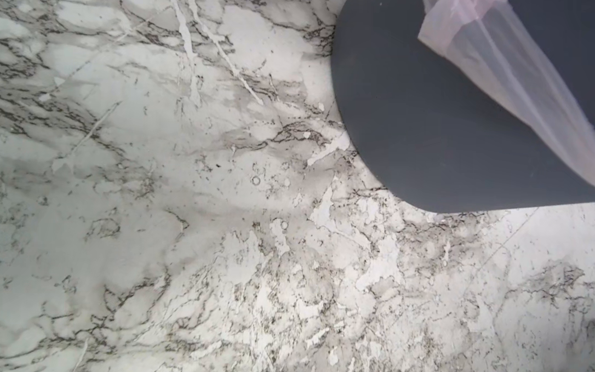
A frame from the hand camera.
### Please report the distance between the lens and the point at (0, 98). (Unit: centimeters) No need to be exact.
16

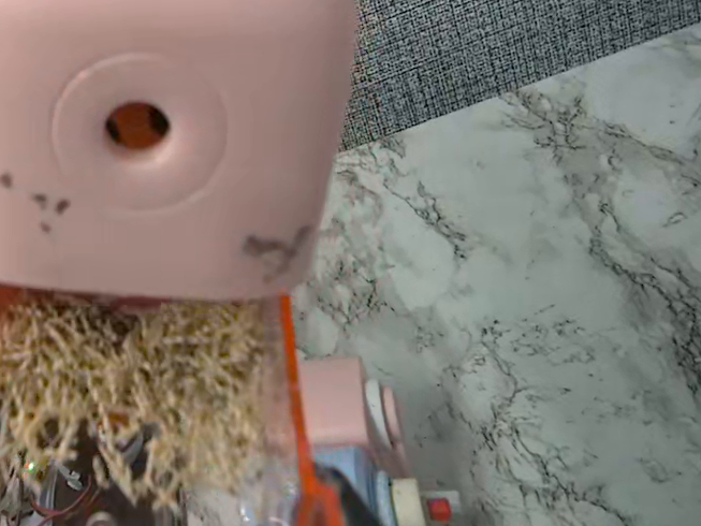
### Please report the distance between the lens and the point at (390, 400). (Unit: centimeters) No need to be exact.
44

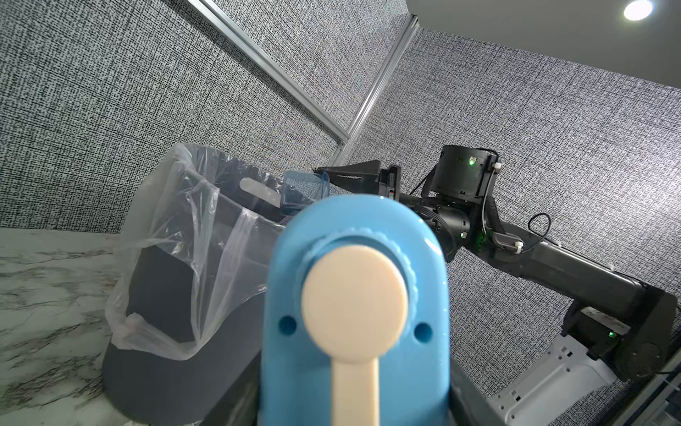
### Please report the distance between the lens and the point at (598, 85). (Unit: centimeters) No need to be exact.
60

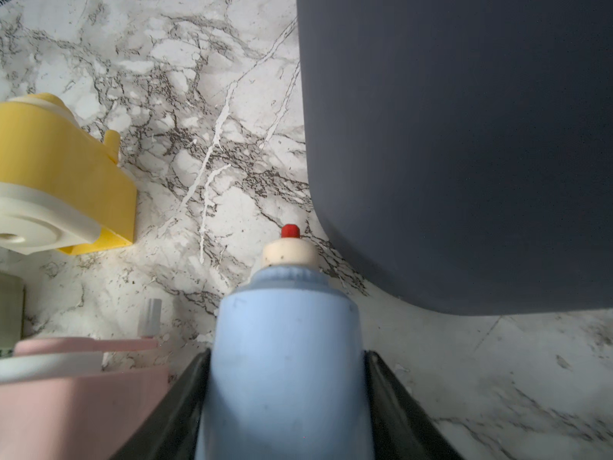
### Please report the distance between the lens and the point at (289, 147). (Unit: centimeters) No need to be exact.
22

